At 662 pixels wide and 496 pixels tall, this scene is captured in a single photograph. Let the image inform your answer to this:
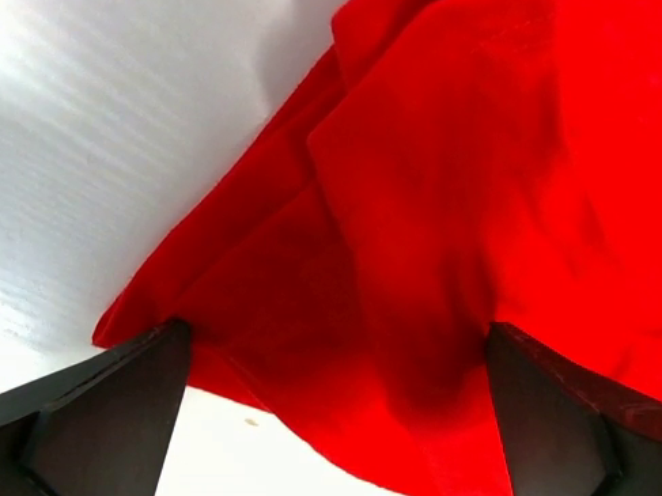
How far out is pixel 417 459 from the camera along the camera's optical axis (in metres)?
0.19

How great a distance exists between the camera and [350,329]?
151 mm

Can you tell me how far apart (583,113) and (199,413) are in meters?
0.15

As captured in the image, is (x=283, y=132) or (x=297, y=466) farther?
(x=297, y=466)

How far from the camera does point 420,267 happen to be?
0.455 feet

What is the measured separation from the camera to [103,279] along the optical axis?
0.14 meters

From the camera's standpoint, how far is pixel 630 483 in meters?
0.07

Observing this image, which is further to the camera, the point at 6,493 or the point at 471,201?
the point at 471,201

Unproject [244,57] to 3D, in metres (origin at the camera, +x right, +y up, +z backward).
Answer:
(-0.017, 0.038, -0.108)

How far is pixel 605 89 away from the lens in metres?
0.12

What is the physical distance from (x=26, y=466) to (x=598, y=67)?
0.13 m

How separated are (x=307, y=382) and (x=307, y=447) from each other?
5.3 centimetres

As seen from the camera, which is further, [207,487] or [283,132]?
[207,487]

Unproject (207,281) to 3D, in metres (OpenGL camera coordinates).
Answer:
(-0.032, -0.009, -0.138)

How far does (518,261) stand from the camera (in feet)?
0.48

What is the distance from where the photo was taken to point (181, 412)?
0.18 metres

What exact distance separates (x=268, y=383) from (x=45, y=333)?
6.4 centimetres

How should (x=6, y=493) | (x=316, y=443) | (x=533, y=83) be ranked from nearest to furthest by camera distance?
(x=6, y=493) → (x=533, y=83) → (x=316, y=443)

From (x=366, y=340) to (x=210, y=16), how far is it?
92 millimetres

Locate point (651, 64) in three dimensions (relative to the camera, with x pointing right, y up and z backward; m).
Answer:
(0.071, 0.040, -0.115)

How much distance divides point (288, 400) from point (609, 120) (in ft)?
0.38

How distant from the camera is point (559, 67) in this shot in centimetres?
11.7

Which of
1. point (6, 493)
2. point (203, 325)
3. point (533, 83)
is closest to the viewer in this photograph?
point (6, 493)
